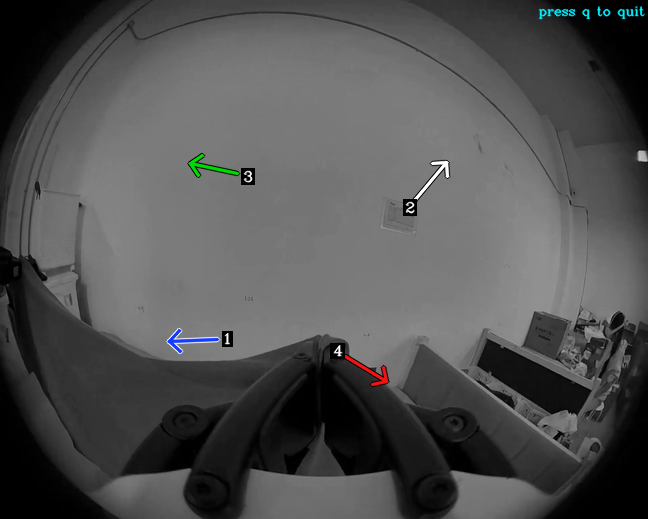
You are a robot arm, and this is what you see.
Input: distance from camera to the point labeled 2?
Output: approximately 95 cm
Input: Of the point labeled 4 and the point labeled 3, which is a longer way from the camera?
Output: the point labeled 4
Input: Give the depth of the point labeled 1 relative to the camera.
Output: approximately 74 cm
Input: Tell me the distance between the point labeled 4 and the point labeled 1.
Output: approximately 128 cm
